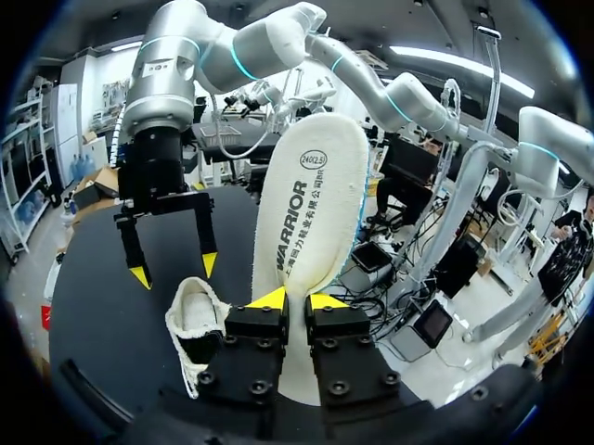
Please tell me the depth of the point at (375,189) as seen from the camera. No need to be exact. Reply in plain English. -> 2.7 meters or so.
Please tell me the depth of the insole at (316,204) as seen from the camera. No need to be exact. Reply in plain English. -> 0.1 meters or so.
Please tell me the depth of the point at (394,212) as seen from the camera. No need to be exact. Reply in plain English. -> 2.4 meters or so.
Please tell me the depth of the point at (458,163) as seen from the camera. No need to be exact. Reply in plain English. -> 1.1 meters or so.
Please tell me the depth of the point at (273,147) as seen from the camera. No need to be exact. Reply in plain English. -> 1.3 meters or so.
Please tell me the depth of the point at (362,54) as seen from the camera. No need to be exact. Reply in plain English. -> 3.2 meters or so.
